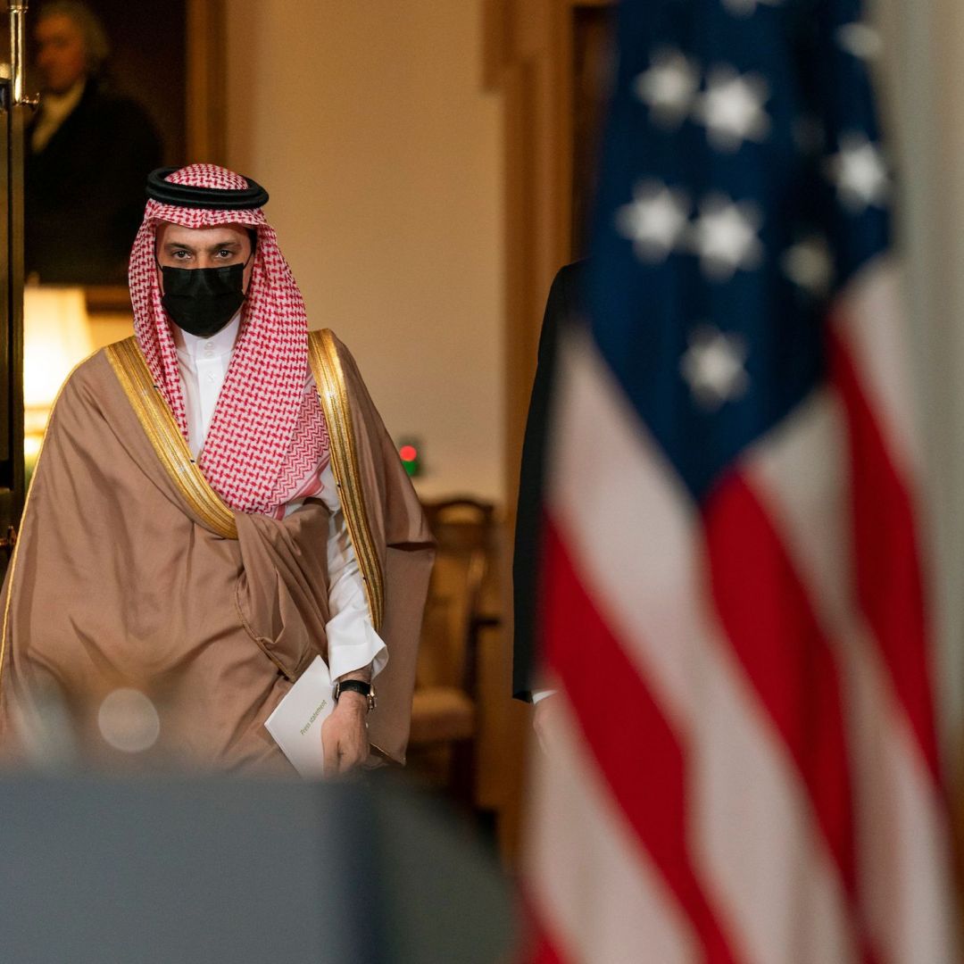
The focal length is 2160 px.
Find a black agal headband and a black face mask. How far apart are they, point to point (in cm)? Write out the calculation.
Black agal headband: at (203, 194), depth ≈ 358.5 cm
Black face mask: at (203, 297), depth ≈ 360.8 cm
Gap in the image plane ≈ 16.9 cm
Depth gap = 360.8 - 358.5 = 2.3 cm
Distance = √(gap in the image plane² + depth gap²) = √(16.9² + 2.3²) = 17.1 cm
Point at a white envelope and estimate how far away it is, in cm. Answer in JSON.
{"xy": [303, 719], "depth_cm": 353.3}
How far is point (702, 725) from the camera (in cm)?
232.7
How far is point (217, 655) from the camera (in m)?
3.52
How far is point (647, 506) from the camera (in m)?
2.34
